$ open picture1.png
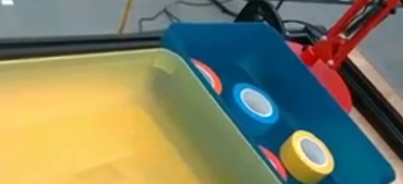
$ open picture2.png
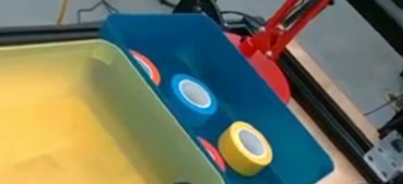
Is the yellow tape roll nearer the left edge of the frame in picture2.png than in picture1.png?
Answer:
yes
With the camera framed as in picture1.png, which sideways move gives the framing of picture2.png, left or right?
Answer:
right
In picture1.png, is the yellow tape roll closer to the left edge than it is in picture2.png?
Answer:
no
